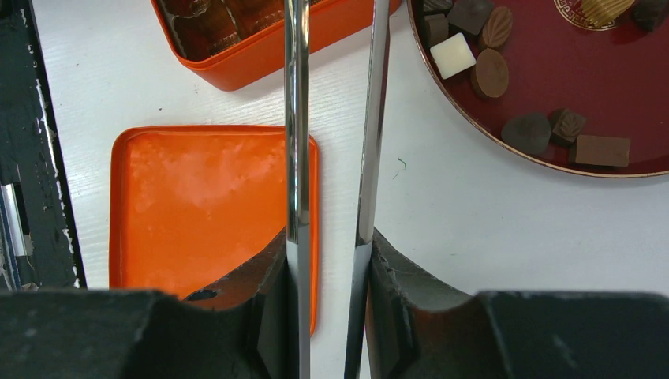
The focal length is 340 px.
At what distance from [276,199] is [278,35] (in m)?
0.13

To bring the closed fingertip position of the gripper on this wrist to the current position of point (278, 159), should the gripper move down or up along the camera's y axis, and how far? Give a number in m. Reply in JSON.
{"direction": "up", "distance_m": 0.044}

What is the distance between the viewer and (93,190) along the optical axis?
1.051 ft

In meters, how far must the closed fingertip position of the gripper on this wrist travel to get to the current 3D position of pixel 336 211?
0.14

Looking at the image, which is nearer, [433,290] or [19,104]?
[433,290]

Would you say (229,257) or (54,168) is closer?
(229,257)

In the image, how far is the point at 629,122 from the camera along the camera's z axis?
0.27 m

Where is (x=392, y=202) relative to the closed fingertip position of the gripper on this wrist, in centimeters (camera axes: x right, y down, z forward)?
(5.2, -0.7, 13.9)

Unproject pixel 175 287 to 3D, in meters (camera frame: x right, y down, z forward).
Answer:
(-0.143, 0.087, 0.308)

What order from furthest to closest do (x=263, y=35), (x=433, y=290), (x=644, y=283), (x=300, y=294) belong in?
(x=644, y=283), (x=263, y=35), (x=300, y=294), (x=433, y=290)

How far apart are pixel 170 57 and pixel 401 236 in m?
0.26

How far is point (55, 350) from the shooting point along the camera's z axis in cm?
3.1

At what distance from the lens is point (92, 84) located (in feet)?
1.05

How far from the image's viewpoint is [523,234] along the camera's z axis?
0.908 ft

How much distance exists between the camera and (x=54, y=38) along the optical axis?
32.5cm

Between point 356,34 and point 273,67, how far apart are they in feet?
0.25

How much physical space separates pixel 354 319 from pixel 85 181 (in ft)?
1.07

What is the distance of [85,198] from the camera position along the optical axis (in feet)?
1.05

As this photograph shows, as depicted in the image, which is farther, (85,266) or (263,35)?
(85,266)

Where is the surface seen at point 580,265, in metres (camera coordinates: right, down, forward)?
(0.199, 0.060, 0.272)

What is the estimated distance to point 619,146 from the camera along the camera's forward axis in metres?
0.25

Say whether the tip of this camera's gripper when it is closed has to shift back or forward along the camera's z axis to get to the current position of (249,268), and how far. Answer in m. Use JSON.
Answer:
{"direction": "back", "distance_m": 0.056}

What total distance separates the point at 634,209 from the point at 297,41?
0.31m

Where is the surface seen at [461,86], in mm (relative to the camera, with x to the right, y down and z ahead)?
(104, -84, 274)

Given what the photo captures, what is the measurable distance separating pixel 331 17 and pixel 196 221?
8.10 inches

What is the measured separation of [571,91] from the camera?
0.27 m

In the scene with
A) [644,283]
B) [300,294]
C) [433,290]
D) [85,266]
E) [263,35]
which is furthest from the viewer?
[85,266]
